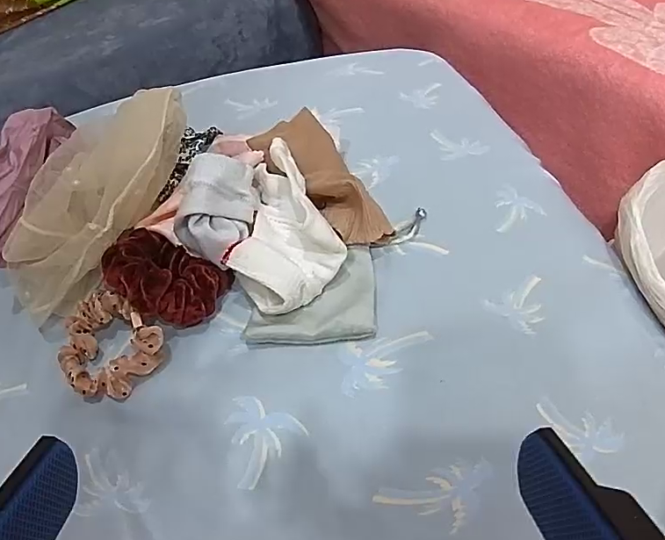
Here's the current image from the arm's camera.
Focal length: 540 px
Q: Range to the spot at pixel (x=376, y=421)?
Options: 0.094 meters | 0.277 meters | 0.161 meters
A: 0.277 meters
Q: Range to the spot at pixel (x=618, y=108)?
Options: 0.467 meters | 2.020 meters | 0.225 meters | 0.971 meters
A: 0.467 meters
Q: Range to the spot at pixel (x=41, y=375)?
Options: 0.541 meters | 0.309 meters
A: 0.309 meters
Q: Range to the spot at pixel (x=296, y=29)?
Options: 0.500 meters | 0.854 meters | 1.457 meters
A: 0.854 meters
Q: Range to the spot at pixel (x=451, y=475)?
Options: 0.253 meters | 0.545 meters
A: 0.253 meters
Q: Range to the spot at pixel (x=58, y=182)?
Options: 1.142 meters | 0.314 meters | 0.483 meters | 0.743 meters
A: 0.314 meters
